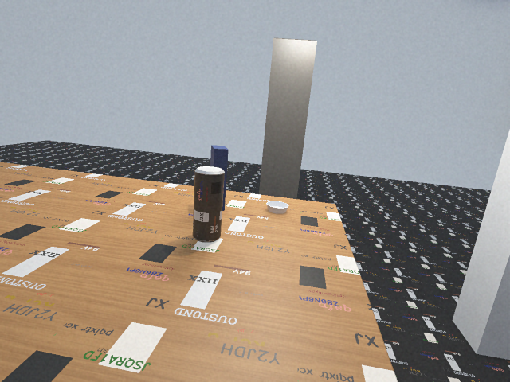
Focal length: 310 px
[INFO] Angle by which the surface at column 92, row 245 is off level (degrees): 0°
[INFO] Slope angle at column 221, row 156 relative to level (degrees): 90°
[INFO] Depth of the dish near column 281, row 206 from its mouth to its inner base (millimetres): 13 mm
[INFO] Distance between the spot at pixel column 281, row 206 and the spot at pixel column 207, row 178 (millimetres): 312 mm
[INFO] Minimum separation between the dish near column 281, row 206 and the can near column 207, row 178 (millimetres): 190 mm
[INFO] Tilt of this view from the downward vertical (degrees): 75°
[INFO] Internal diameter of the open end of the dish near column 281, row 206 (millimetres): 54 mm
